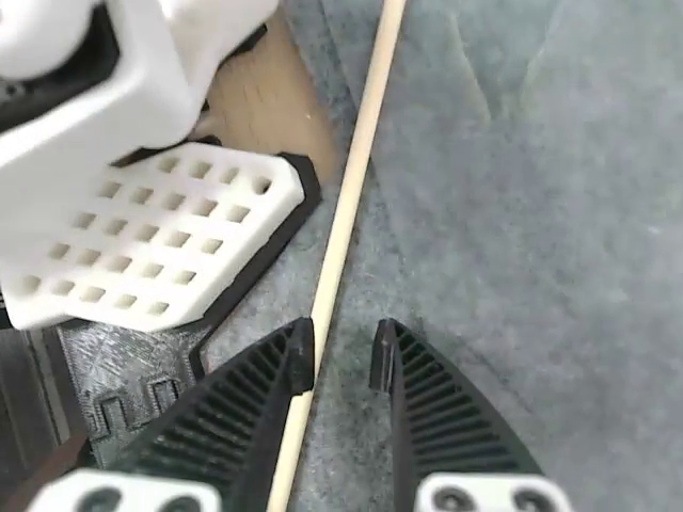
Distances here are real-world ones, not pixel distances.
Kindly provide the distance between the spot at pixel <442, 132> and the spot at pixel <506, 495>. Straight line: 3.7in.
In three-dimensional space, how far apart are the spot at pixel <437, 66> and the spot at pixel <517, 296>? ~2.7in
Estimate how far the spot at pixel <476, 374> lies from the spot at pixel <355, 406> in the physical scene. Looks like 1.4in.
Depth estimate for the spot at pixel <544, 435>, please. Looks like 5.3in.
Is the spot at pixel <476, 374> at less than 10in from the camera? yep
So how far away from us is the spot at pixel <506, 495> in this picture? Maybe 3.0in.
What is the distance between the camera and the spot at pixel <437, 66>? It's about 5.4in away.
